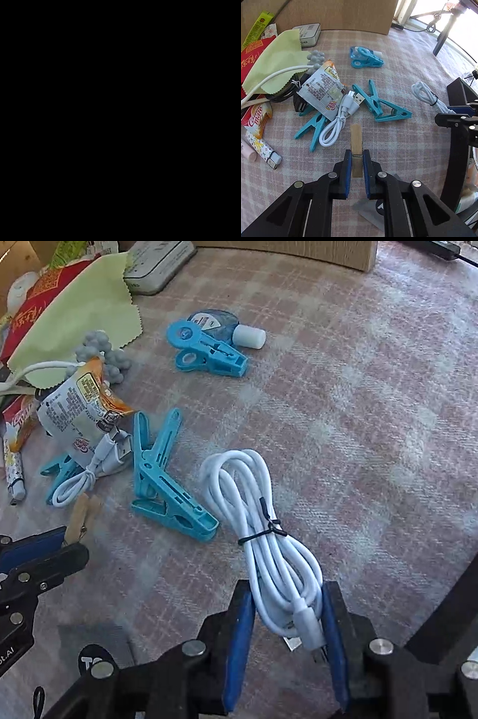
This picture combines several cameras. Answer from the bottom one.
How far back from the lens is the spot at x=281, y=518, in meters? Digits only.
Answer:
0.161
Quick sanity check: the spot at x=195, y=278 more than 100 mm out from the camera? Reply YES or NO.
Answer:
YES
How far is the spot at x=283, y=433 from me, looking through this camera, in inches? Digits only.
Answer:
6.7
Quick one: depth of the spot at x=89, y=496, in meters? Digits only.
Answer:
0.206
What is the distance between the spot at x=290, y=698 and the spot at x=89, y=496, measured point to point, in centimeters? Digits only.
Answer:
18.7
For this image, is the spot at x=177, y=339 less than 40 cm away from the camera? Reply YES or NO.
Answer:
YES
